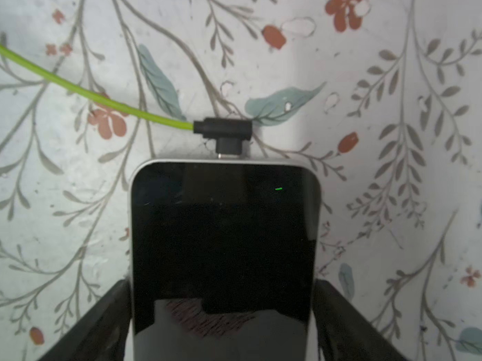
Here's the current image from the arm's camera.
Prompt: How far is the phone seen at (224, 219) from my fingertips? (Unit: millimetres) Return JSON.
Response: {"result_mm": 32}

